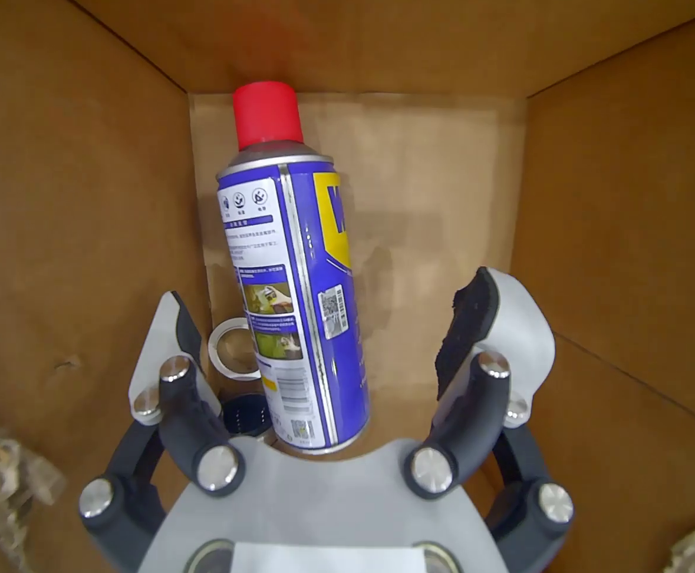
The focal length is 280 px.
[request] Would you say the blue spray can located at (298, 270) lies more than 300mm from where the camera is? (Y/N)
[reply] N.
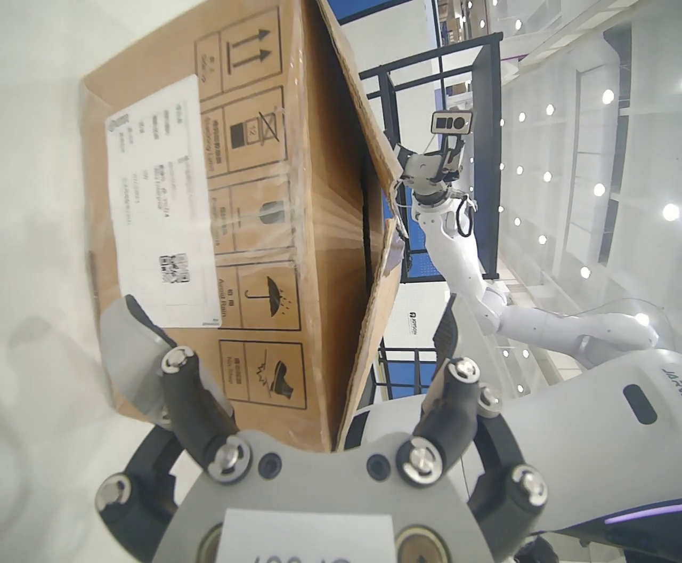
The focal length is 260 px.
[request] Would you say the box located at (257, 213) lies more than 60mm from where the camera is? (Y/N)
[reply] Y.
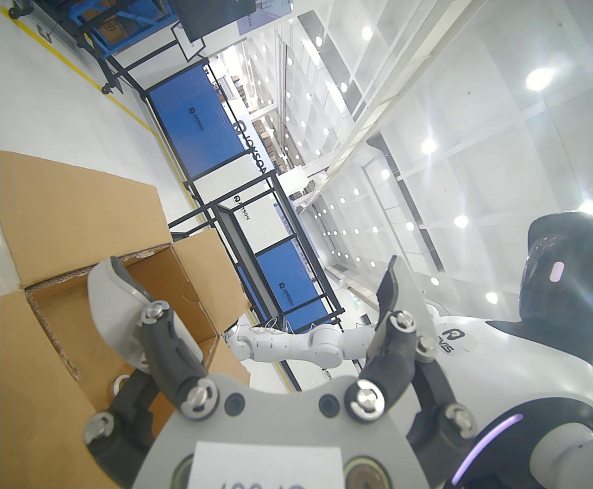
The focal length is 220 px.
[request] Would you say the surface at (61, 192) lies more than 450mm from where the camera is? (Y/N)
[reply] N.
